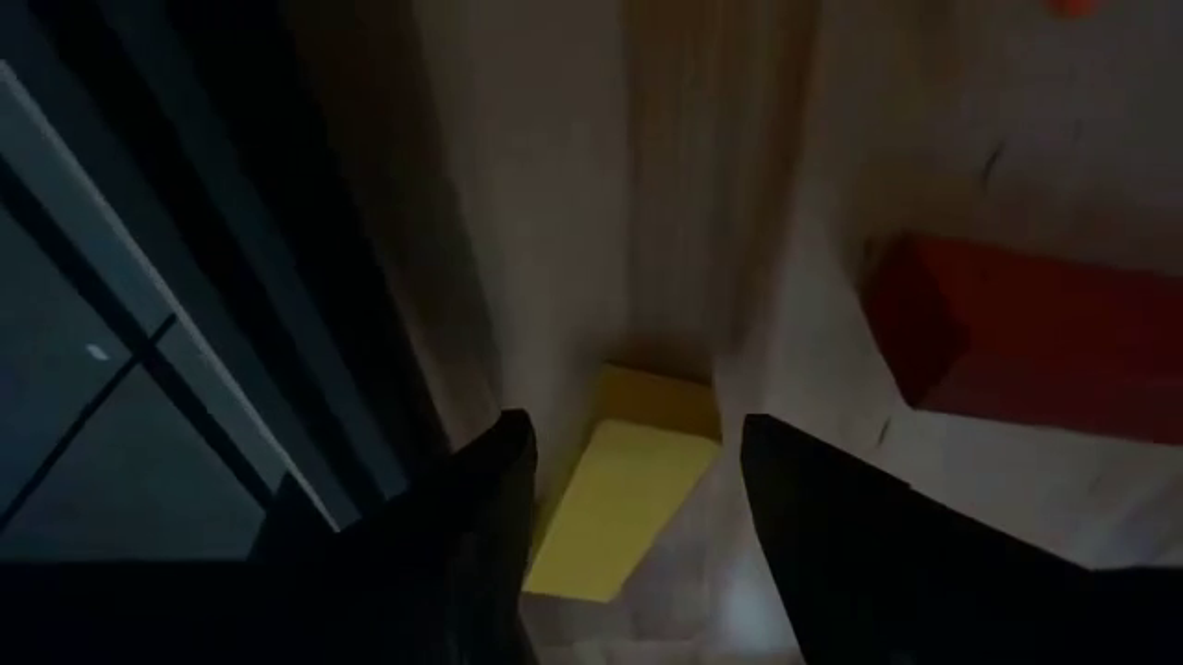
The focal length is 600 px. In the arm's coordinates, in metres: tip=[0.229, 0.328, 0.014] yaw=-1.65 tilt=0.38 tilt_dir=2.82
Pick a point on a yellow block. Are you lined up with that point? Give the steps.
Yellow block: pixel (620, 484)
Going straight down, the gripper lands at: (650, 441)
Offset right in the image ≈ -0.005 m
Offset up in the image ≈ -0.010 m
Image right, in the arm's axes = (cos(yaw), sin(yaw)) = (cos(-1.65), sin(-1.65)) = (-0.079, -0.997)
Image up, in the arm's axes = (-sin(yaw), cos(yaw)) = (0.997, -0.079)
Move = offset right × image right + offset up × image up = -0.005 × (-0.079, -0.997) + (-0.010) × (0.997, -0.079) = (-0.010, 0.006) m
Target = tip + move = (0.229, 0.328) + (-0.010, 0.006) = (0.219, 0.334) m
Distance to move = √((-0.010)² + 0.006²) = 0.012 m
Lined up (within 0.02 m)? 0.012 < 0.02, so yes
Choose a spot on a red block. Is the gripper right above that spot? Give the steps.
Red block: pixel (1026, 342)
Going straight down, the gripper lands at: (650, 441)
Offset right in the image ≈ 0.048 m
Offset up in the image ≈ 0.035 m
Image right, in the arm's axes = (cos(yaw), sin(yaw)) = (cos(-1.65), sin(-1.65)) = (-0.079, -0.997)
Image up, in the arm's axes = (-sin(yaw), cos(yaw)) = (0.997, -0.079)
Move = offset right × image right + offset up × image up = 0.048 × (-0.079, -0.997) + 0.035 × (0.997, -0.079) = (0.031, -0.051) m
Target = tip + move = (0.229, 0.328) + (0.031, -0.051) = (0.260, 0.277) m
Distance to move = √(0.031² + (-0.051)²) = 0.060 m
Lined up (within 0.02 m)? 0.060 ≥ 0.02, so no
